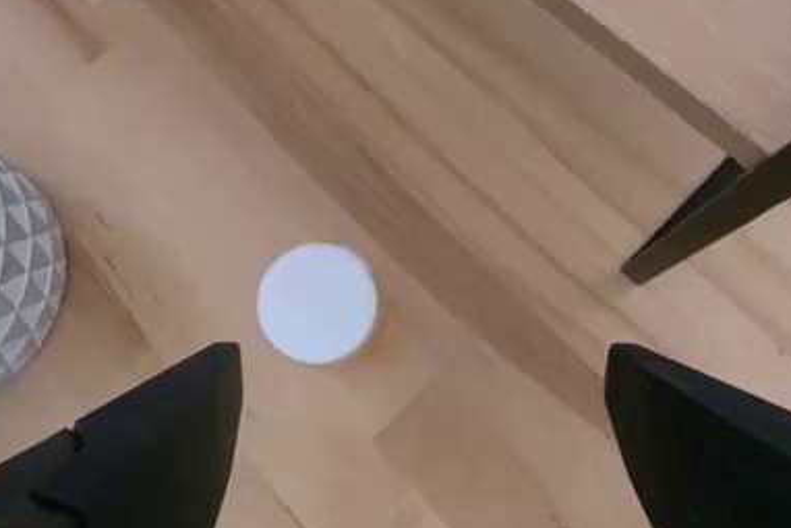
How far must the arm move sideways so the gripper is aligned with the white-capped orange bottle? Seen from the wrist camera, the white-capped orange bottle is offset from the fingertips by 3 centimeters to the left.
For this image, determine the depth of the white-capped orange bottle. The camera sees the white-capped orange bottle at a depth of 25 centimeters.
